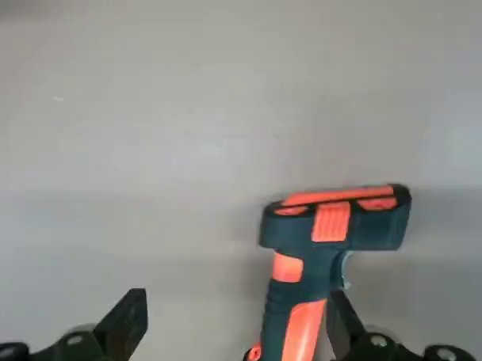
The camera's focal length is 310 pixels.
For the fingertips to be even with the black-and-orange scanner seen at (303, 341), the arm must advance 69 millimetres.
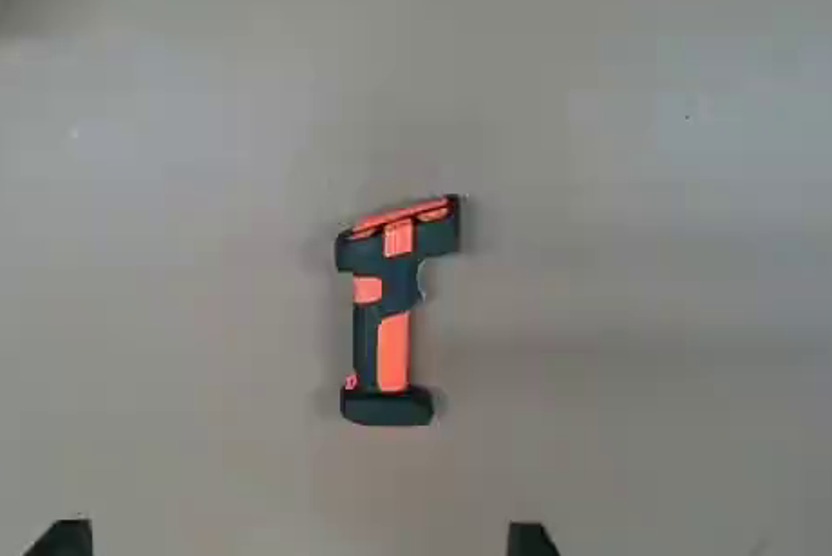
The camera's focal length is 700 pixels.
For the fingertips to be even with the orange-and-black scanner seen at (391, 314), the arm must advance 415 millimetres.
